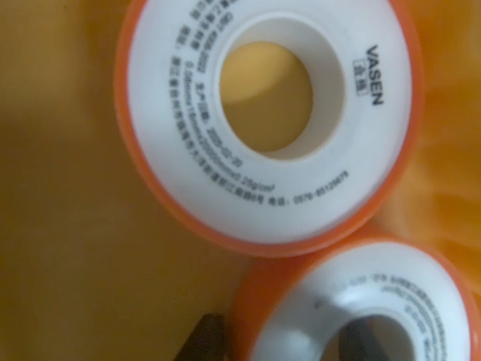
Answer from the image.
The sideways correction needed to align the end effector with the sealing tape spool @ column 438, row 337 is 3.9 cm right.
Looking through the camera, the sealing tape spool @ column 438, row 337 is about 8.6 cm away.
